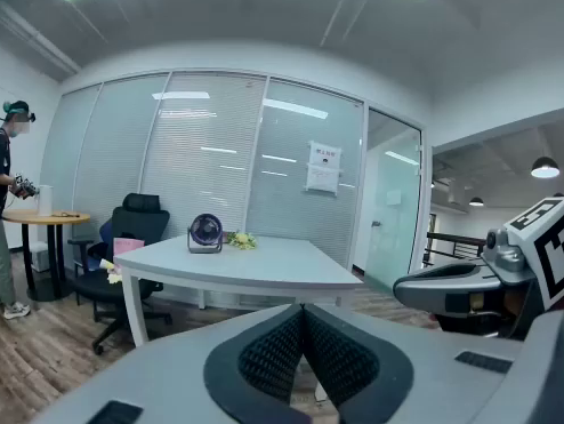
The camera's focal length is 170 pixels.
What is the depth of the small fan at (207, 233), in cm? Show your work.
Real size ≈ 17.3 cm
Opposite edges: (187, 233), (223, 233)
Size in the image = 223 - 187 = 36 px
Depth = focal length · real size / size in the image = 170 · 17.3 / 36 = 81.7 cm
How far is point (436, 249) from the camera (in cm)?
242.4
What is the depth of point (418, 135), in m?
2.00
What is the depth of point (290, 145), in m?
1.61
